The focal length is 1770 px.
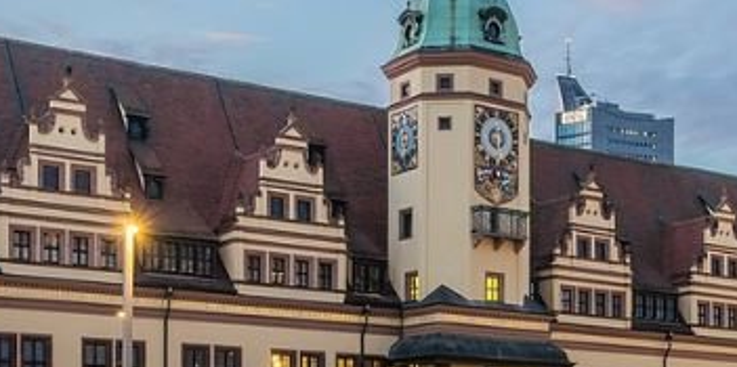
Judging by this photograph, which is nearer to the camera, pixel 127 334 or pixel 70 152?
pixel 127 334

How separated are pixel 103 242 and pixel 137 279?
7.20 ft

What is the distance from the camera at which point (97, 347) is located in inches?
2888

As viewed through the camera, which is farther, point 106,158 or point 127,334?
point 106,158

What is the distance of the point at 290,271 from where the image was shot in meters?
79.6

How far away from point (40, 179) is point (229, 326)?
11.1 m

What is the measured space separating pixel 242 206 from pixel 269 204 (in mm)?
1418

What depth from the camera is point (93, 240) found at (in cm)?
7363

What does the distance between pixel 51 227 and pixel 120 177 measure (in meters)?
5.59

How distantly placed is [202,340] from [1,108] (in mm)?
13197

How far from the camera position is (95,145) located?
74.0 metres

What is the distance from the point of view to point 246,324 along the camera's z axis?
256 feet

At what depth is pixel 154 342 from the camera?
2957 inches

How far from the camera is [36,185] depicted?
71925 millimetres

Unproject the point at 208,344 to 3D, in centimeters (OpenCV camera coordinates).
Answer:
(-691, 700, 7672)

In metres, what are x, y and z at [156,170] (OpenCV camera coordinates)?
(-9.33, -0.55, 78.11)

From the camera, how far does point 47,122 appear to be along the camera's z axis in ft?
238

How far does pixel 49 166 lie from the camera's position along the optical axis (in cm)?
7238

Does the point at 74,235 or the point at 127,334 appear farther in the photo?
the point at 74,235

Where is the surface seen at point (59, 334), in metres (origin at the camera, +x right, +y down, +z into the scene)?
(-12.55, 6.15, 72.06)

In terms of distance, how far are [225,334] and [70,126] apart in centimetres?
1153
